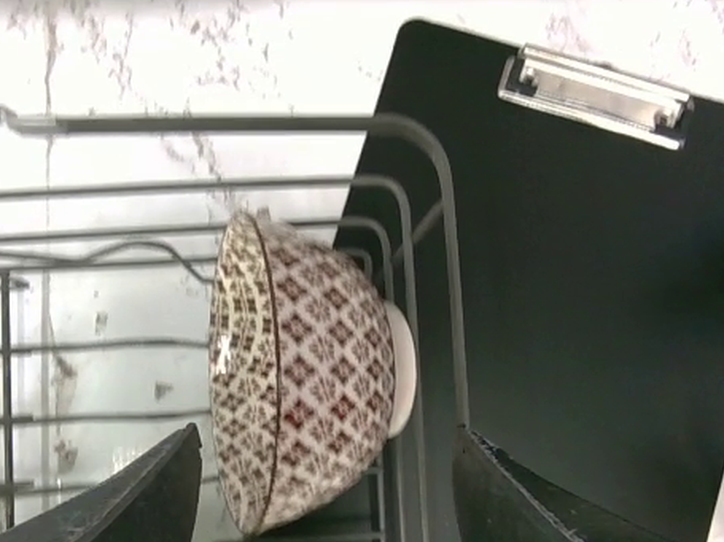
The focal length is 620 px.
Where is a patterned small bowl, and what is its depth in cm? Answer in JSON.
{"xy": [312, 356], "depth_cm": 18.2}
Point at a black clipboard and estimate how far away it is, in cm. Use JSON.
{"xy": [619, 231], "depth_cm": 31.6}
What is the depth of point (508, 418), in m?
0.307
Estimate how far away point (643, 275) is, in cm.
31.4
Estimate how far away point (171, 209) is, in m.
0.318
